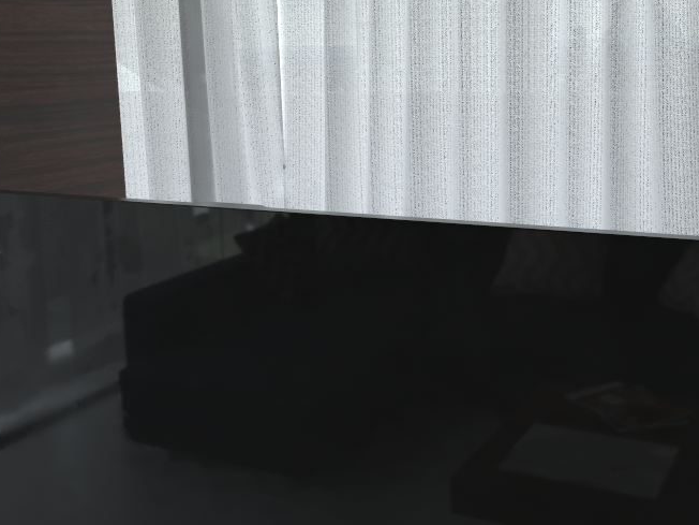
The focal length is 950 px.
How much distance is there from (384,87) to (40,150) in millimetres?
967

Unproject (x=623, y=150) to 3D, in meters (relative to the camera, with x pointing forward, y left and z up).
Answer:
(2.10, -0.61, 0.25)

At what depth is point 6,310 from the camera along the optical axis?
1.21 m

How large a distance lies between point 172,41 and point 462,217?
102 centimetres

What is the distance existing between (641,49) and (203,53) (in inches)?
47.7

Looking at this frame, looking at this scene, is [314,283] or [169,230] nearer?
[314,283]

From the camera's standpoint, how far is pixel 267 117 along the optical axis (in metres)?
2.58

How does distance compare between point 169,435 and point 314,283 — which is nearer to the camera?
point 314,283

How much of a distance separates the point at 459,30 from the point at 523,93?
0.22 meters

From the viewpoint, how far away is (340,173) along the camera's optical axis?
2.46 m

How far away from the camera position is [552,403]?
872mm

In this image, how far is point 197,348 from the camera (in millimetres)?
1065

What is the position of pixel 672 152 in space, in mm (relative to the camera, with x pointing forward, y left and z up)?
(2071, -713, 241)

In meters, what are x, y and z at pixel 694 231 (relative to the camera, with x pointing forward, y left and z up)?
(2.09, -0.76, 0.07)

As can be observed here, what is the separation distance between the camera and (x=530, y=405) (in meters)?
0.88

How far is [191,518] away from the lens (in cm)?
112

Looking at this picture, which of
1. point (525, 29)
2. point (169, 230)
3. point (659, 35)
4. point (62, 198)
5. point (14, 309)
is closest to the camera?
point (169, 230)

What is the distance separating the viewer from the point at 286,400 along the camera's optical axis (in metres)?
1.02

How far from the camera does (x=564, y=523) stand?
89 cm

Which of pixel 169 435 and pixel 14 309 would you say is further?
pixel 14 309

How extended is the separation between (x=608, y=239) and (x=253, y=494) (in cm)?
50

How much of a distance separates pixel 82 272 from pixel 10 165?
625mm

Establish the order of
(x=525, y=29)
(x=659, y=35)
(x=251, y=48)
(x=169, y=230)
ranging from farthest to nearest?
(x=251, y=48) → (x=525, y=29) → (x=659, y=35) → (x=169, y=230)
